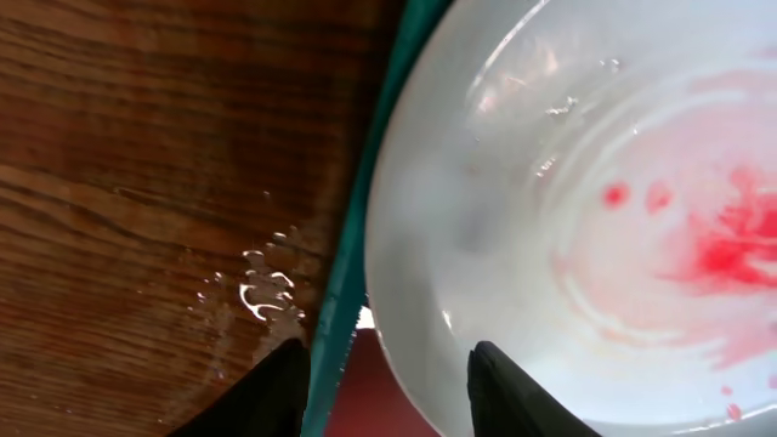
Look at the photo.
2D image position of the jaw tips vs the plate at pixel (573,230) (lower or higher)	lower
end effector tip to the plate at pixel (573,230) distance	6 cm
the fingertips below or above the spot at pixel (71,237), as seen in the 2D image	below
